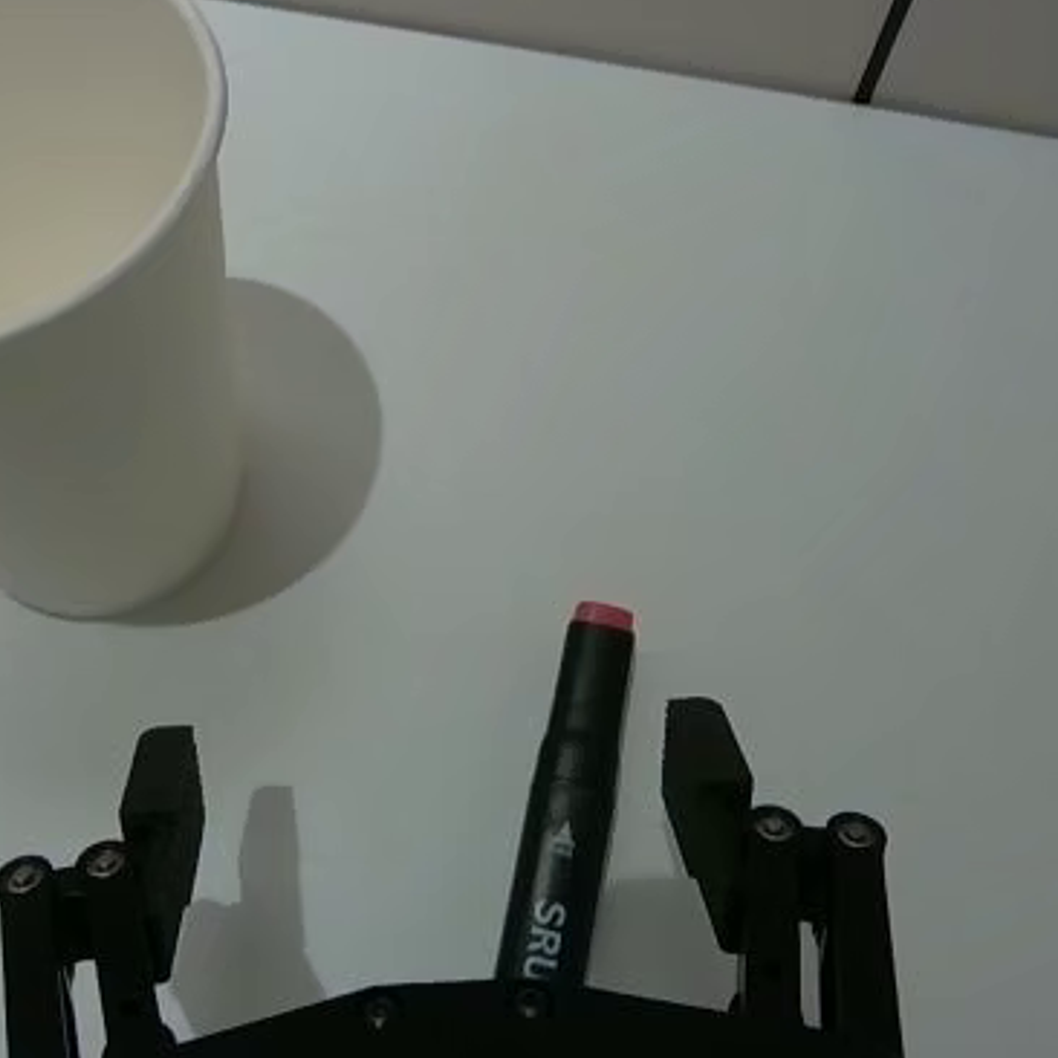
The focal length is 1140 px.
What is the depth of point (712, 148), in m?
0.302
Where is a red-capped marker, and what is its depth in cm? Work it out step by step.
Location: (570, 833)
Edge pixels: (533, 789), (613, 803)
Apparent size = sqrt((613 - 533)^2 + (803 - 789)^2) = 81 px
Actual size ≈ 1.5 cm
Depth = focal length * actual size / apparent size = 1140 * 1.5 / 81 = 21.1 cm
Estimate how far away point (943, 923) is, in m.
0.207
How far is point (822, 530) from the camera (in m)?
0.247
